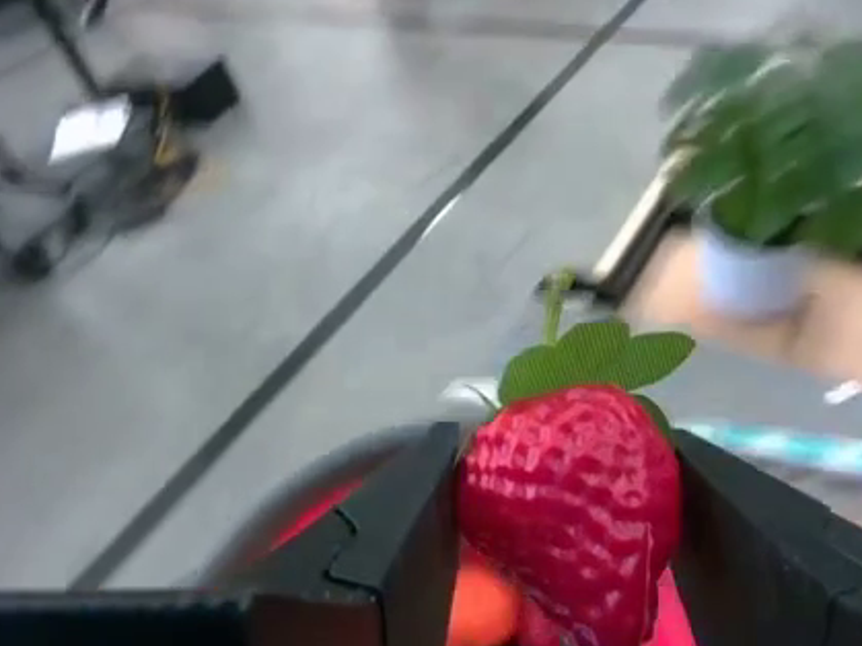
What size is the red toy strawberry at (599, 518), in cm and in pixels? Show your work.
True size: about 2.9 cm
Edges: (497, 414), (657, 577)
Size in pixels = sqrt((657 - 497)^2 + (577 - 414)^2) = 228 px
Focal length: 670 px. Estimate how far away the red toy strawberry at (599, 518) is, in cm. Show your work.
Distance from the camera = focal length * true size / size in pixels = 670 * 2.9 / 228 = 8.5 cm
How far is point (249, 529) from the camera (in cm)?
26.1
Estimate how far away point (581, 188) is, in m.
2.20
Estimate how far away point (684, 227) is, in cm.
66.7
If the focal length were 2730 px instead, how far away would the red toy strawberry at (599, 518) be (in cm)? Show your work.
Distance from the camera = focal length * true size / size in pixels = 2730 * 2.9 / 228 = 34.7 cm
